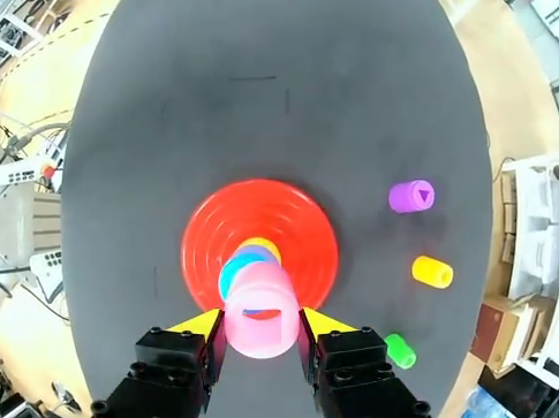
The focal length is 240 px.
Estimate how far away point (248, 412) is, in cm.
28.2
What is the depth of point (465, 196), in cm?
26.1
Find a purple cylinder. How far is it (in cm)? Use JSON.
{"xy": [413, 196], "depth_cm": 22.0}
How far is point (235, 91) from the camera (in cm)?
26.5
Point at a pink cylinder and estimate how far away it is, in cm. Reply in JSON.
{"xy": [262, 305], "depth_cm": 10.6}
